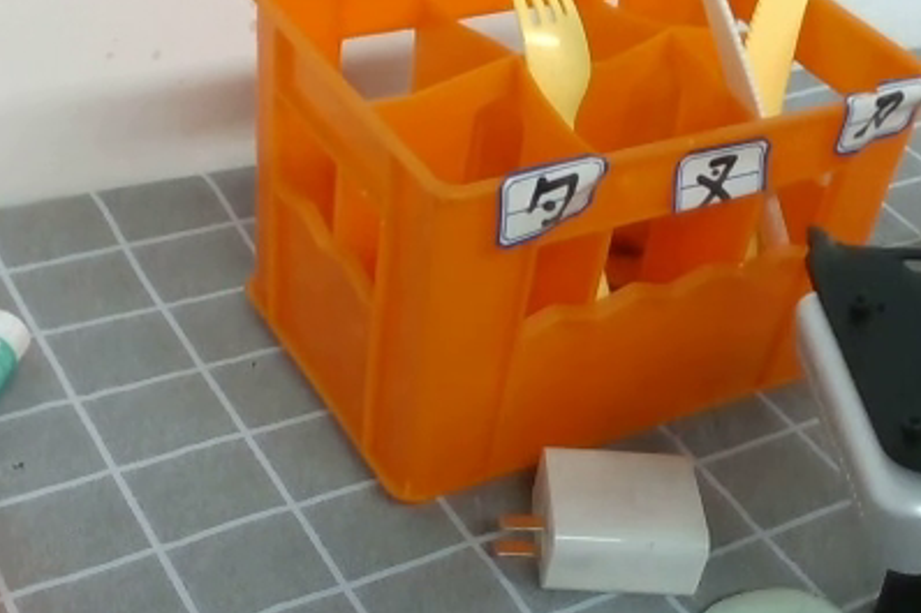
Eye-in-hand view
**Determine whether the white plug-in charger block near (x=619, y=523) is narrower than 0.093 m. (Y/N)**
Y

**Guess how far the white plug-in charger block near (x=619, y=523) is from the lens. In meters, please.**
0.465 m

**Distance, the pale yellow plastic knife near (x=778, y=15) to the white plug-in charger block near (x=619, y=523) in meters?**
0.190 m

